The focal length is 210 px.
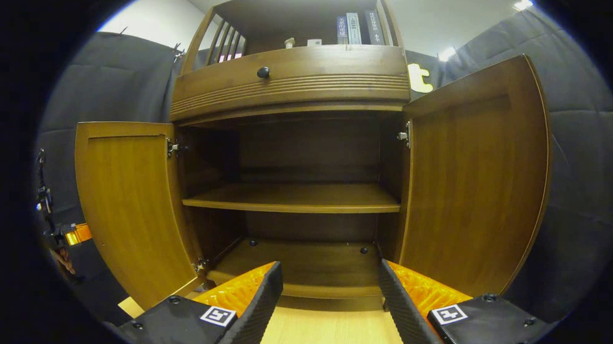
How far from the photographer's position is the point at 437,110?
20.8 centimetres

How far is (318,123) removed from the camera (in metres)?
0.67

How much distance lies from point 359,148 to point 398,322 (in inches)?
24.96

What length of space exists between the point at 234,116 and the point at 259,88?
0.257ft

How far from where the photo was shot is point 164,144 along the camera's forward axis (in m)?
0.37

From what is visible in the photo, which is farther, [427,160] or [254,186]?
[254,186]

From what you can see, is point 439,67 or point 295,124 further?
point 439,67

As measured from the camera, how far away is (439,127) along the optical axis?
0.692ft

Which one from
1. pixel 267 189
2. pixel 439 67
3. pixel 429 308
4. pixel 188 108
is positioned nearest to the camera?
pixel 429 308

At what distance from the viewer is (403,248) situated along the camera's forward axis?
0.32 meters

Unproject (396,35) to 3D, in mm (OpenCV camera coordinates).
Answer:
(175, -332, 297)

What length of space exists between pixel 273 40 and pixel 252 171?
58.4 centimetres

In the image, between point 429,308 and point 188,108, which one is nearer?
point 429,308

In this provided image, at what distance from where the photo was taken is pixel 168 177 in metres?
0.39

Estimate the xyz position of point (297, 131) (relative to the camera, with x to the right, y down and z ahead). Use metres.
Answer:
(-0.033, -0.159, 0.684)

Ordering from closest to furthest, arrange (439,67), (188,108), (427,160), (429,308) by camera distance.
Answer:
1. (429,308)
2. (427,160)
3. (188,108)
4. (439,67)

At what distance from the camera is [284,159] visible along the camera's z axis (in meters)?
0.70

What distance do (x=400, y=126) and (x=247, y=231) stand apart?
28.66 inches

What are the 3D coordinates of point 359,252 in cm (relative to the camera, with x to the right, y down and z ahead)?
(18.6, 33.2, 65.0)

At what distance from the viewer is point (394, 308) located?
8.5 centimetres

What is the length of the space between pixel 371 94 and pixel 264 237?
725mm

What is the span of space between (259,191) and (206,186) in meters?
0.17

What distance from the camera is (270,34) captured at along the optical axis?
0.59 meters
